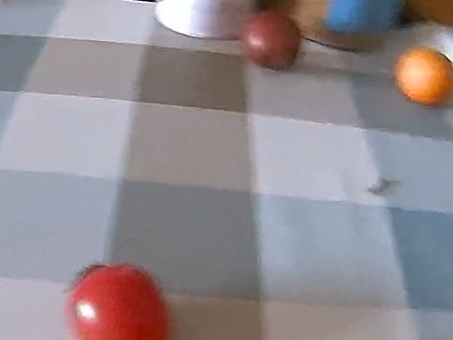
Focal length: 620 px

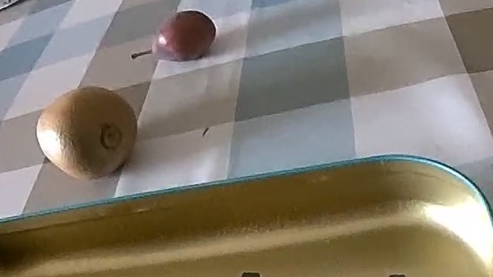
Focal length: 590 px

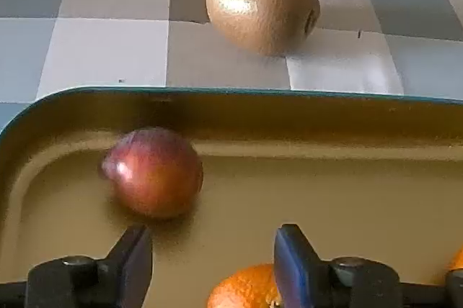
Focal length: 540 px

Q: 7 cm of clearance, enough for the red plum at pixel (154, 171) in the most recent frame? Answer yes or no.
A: Yes.
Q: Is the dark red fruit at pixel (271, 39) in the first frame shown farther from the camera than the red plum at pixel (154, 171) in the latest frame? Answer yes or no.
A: Yes.
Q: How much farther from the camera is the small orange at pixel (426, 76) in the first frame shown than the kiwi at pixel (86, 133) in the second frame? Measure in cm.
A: 8.4 cm.
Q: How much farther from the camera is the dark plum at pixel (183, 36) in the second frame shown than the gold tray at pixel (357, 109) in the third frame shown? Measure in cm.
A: 13.1 cm.
